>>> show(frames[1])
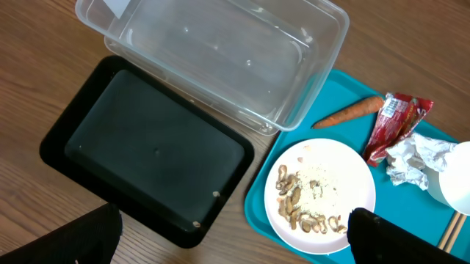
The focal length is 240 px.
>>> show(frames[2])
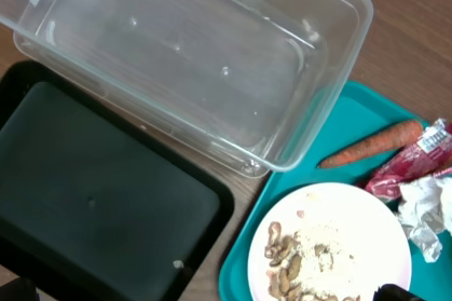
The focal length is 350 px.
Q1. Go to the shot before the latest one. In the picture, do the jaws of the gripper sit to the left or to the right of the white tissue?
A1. left

